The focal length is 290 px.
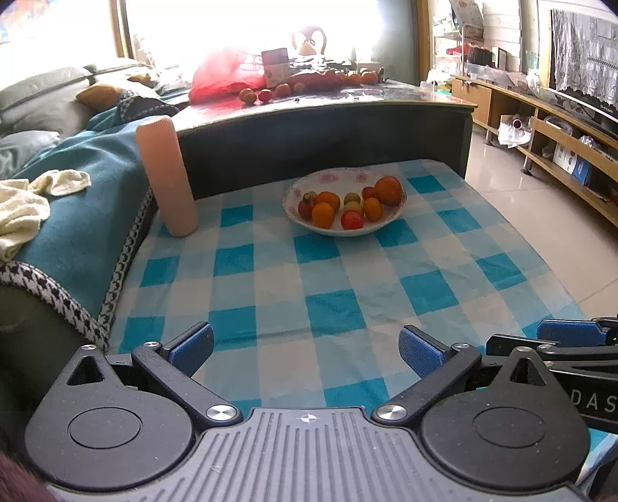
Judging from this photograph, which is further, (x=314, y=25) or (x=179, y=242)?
(x=314, y=25)

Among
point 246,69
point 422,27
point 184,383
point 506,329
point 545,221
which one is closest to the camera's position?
point 184,383

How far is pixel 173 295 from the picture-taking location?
33.6 cm

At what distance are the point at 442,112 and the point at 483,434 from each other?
22.45 inches

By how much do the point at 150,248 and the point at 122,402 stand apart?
0.413m

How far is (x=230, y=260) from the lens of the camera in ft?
1.248

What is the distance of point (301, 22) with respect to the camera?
2.439 metres

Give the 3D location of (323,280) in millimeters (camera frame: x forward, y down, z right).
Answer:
(340, 23, 17)

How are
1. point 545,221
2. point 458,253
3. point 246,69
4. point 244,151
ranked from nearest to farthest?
point 458,253 < point 244,151 < point 246,69 < point 545,221

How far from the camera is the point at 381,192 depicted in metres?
0.391

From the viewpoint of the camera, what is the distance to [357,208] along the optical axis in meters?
0.394

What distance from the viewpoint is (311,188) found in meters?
0.468

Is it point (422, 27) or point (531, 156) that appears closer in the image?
point (531, 156)

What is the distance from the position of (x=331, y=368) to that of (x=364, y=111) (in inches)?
16.37

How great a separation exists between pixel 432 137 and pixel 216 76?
25.67 inches

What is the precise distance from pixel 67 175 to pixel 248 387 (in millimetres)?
373

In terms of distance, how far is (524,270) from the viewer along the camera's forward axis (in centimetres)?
30.4

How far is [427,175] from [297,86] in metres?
0.353

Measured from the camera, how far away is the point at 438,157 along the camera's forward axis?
53.5 centimetres

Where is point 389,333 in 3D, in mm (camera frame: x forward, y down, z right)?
(276, 72, 82)

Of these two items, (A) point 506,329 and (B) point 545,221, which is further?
(B) point 545,221

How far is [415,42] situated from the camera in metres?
2.160

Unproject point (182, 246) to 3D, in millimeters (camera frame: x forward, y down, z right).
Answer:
(412, -22, -191)
